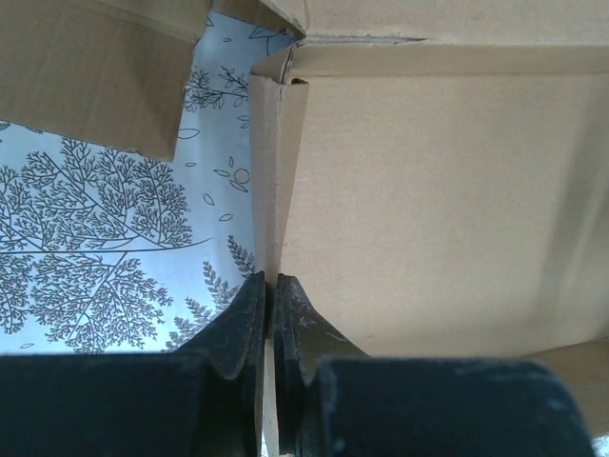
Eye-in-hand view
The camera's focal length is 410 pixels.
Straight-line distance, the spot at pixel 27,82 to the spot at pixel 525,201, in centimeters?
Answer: 24.7 centimeters
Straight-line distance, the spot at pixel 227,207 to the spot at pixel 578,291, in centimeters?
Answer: 23.7 centimeters
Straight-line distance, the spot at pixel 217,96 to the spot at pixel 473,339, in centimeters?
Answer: 20.9 centimeters
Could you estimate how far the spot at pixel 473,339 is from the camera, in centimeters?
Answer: 26.1 centimeters
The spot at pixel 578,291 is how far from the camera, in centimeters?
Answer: 27.7 centimeters
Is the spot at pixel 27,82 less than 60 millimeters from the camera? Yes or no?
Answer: no
